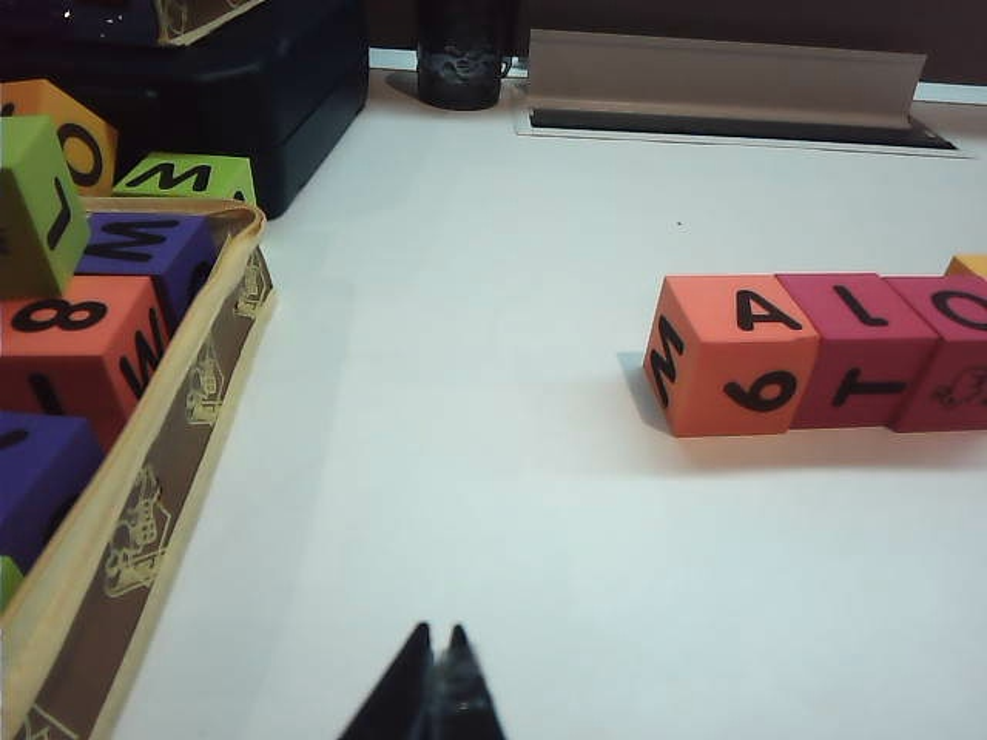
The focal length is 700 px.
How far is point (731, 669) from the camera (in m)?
0.221
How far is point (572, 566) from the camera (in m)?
0.247
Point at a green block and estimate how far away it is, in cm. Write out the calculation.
Location: (42, 215)
Edges: (44, 116), (44, 295)
Span in pixels = 295 - 116 = 179 px
Real span ~ 6.8 cm
Distance = focal length * real span / span in pixels = 700 * 6.8 / 179 = 26.6 cm
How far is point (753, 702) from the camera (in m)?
0.213
